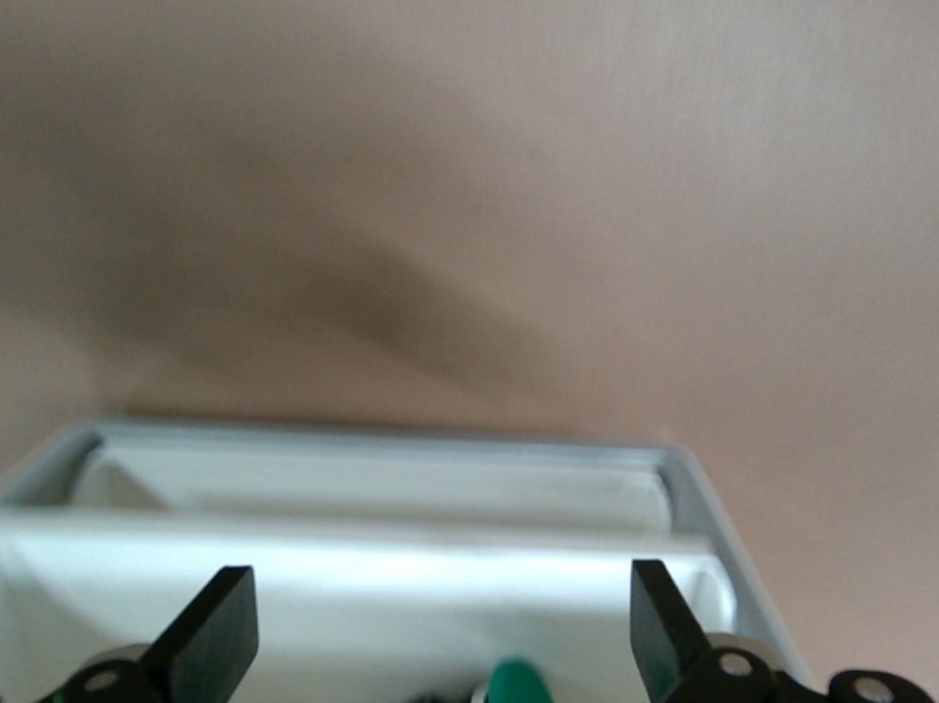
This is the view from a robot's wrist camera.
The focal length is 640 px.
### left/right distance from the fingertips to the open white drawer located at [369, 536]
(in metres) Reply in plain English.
The arm's lateral step to align the jaws with the open white drawer located at [369, 536] is 0.029 m left.

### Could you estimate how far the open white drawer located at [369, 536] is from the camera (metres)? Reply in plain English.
Seen from the camera, the open white drawer located at [369, 536] lies at a depth of 0.213 m.

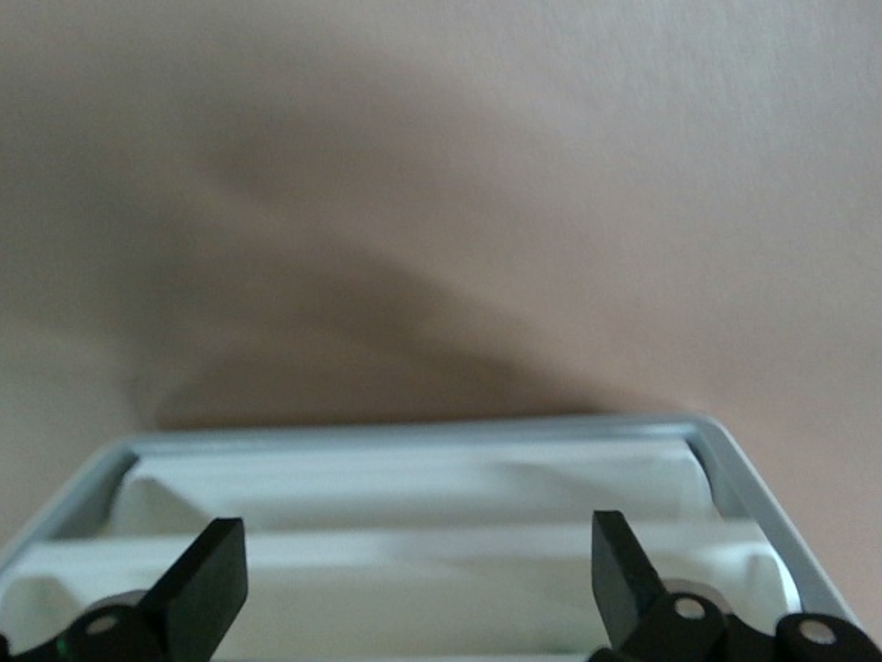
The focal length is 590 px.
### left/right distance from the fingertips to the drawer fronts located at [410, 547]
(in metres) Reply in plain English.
The arm's lateral step to align the jaws with the drawer fronts located at [410, 547] is 0.006 m left.

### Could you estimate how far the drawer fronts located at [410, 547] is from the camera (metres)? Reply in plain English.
Seen from the camera, the drawer fronts located at [410, 547] lies at a depth of 0.194 m.

